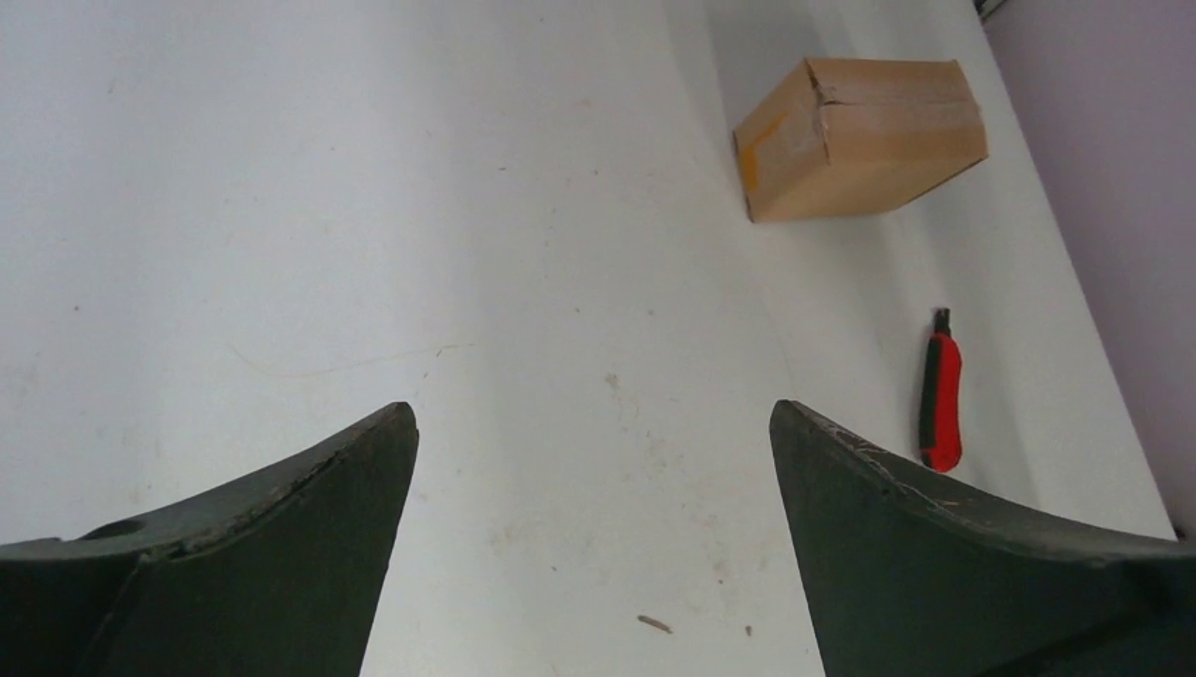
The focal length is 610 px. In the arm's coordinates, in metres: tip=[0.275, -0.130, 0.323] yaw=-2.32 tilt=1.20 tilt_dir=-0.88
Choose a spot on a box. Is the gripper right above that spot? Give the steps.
Box: pixel (861, 133)
Spot straight below the gripper: (465, 486)
Error right in the image ≈ 0.281 m
Error up in the image ≈ 0.270 m
Image right, in the arm's axes = (cos(yaw), sin(yaw)) = (cos(-2.32), sin(-2.32)) = (-0.681, -0.732)
Image up, in the arm's axes = (-sin(yaw), cos(yaw)) = (0.732, -0.681)
Move = error right × image right + error up × image up = 0.281 × (-0.681, -0.732) + 0.270 × (0.732, -0.681) = (0.006, -0.390) m
New position = tip + move = (0.275, -0.130) + (0.006, -0.390) = (0.281, -0.520) m
Distance to move = √(0.006² + (-0.390)²) = 0.390 m
Lined up (within 0.02 m)? 0.390 ≥ 0.02, so no
